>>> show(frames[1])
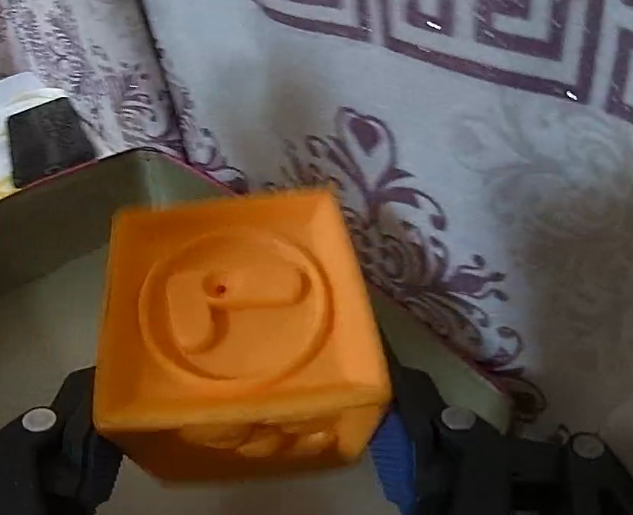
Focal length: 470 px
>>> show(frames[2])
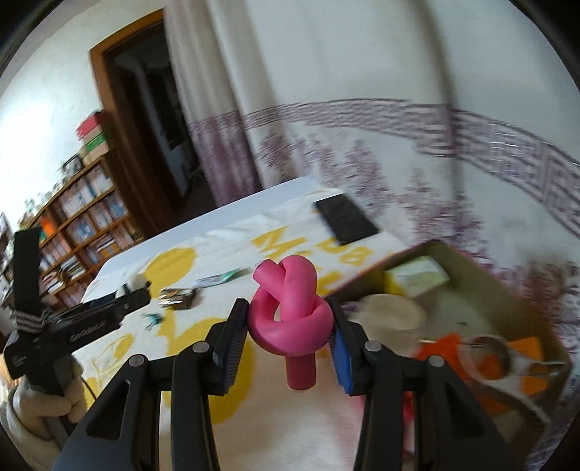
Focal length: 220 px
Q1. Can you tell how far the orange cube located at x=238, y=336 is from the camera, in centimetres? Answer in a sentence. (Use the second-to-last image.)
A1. Its depth is about 8.6 centimetres.

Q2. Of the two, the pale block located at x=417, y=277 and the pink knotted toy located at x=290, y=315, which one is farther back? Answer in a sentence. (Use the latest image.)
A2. That would be the pale block.

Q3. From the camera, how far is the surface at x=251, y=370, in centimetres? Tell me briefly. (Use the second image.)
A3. Roughly 21.7 centimetres from the viewpoint.

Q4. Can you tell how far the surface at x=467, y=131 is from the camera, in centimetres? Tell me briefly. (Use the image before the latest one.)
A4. Roughly 9.8 centimetres from the viewpoint.

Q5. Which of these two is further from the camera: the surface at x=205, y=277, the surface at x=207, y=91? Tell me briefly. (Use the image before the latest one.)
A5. The surface at x=207, y=91, I'd say.

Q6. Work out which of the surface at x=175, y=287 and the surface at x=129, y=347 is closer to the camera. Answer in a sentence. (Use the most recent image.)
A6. It looks like the surface at x=129, y=347 is nearer.

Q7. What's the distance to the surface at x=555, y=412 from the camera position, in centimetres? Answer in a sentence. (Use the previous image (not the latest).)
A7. I'd estimate 12.7 centimetres.

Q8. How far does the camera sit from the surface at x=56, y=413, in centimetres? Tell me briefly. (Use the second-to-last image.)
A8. Approximately 7.6 centimetres.

